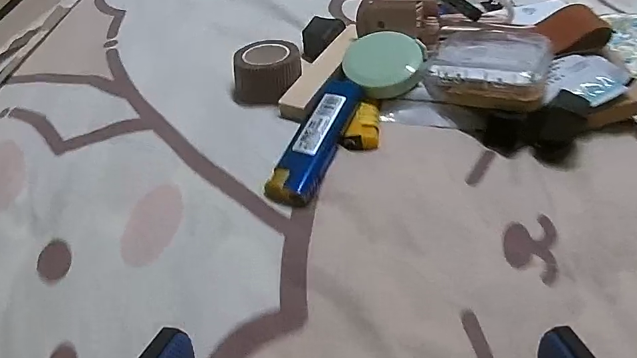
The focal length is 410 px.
Operator: To correct an aim that landed on the green round compact when the brown tape roll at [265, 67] was the target, which way in the image should it move, right or left?
Robot: left
Operator: Dragging the mouse pointer from the brown tape roll to the green round compact in this image, which way would it move, left or right?
Robot: right
